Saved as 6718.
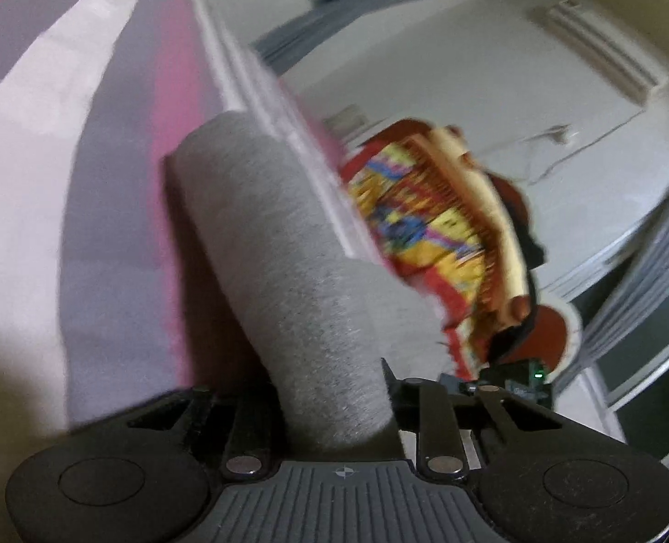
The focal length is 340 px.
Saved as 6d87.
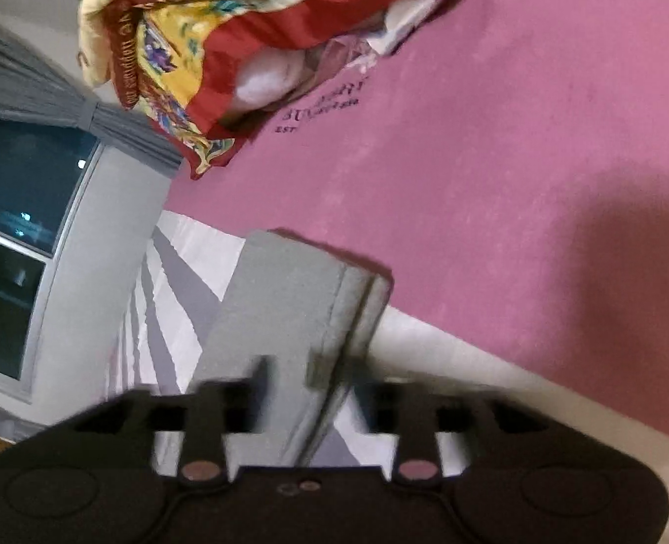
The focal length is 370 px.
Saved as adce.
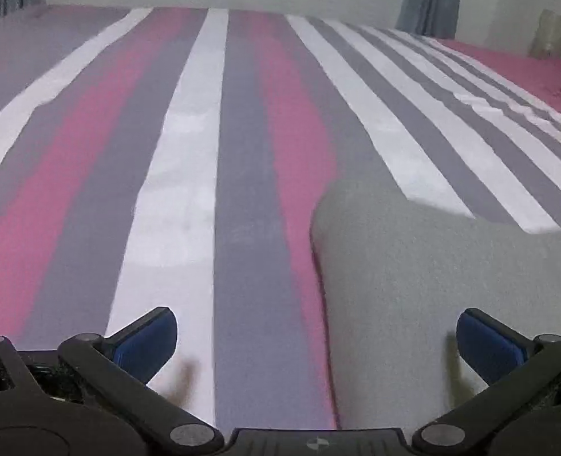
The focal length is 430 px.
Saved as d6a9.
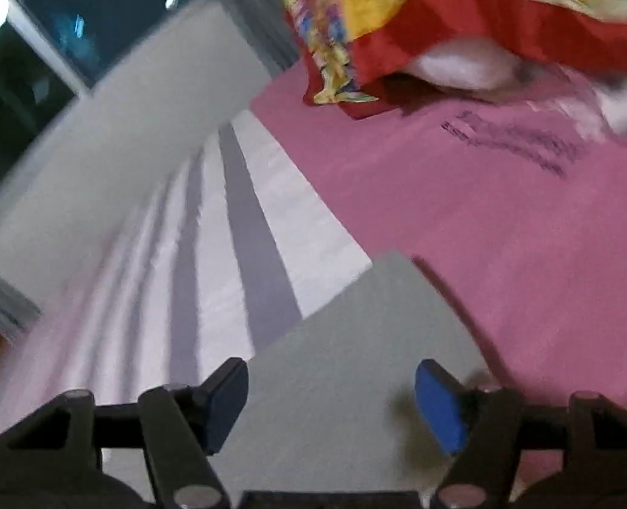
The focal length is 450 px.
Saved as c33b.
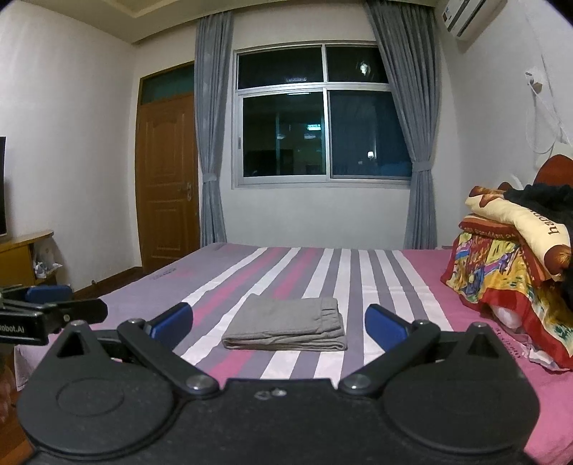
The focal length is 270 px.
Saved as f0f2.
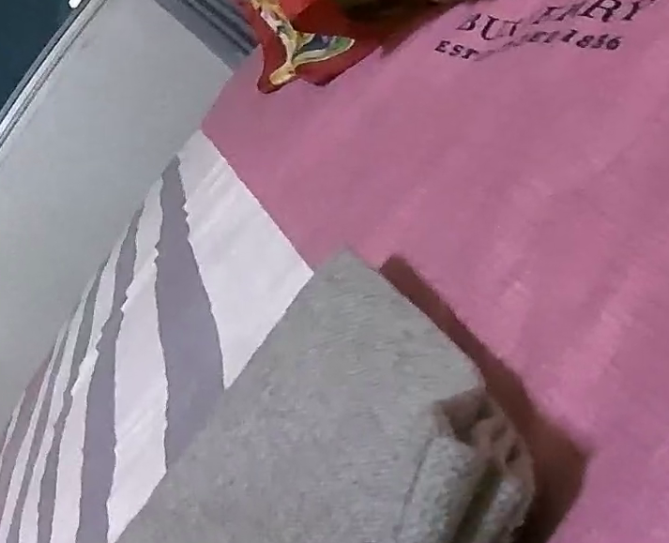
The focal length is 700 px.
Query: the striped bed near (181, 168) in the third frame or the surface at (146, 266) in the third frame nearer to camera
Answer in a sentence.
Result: Looking at the striped bed near (181, 168) in the third frame and the surface at (146, 266) in the third frame, what sits nearer the lens is the surface at (146, 266) in the third frame.
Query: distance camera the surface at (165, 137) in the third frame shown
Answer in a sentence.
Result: From where the picture was taken, the surface at (165, 137) in the third frame shown is about 0.37 m away.
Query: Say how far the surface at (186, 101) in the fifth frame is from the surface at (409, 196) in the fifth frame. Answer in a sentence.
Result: As the crow flies, the surface at (186, 101) in the fifth frame to the surface at (409, 196) in the fifth frame is 2.31 m.
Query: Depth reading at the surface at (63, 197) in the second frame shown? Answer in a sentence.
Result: The scene depth at the surface at (63, 197) in the second frame shown is 1.68 m.
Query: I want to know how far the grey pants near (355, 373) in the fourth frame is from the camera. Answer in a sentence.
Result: The range from the camera to the grey pants near (355, 373) in the fourth frame is 0.24 m.
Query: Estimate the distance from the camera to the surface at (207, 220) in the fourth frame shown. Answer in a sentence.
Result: Looking through the camera, the surface at (207, 220) in the fourth frame shown is about 0.64 m away.
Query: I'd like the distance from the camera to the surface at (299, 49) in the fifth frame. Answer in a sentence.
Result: The distance from the camera to the surface at (299, 49) in the fifth frame is 2.07 m.
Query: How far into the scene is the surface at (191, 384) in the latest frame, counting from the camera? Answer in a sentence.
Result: The distance between the camera and the surface at (191, 384) in the latest frame comes out to 0.39 m.
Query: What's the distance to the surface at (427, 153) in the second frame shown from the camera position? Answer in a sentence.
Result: The surface at (427, 153) in the second frame shown appears at a camera distance of 0.19 m.
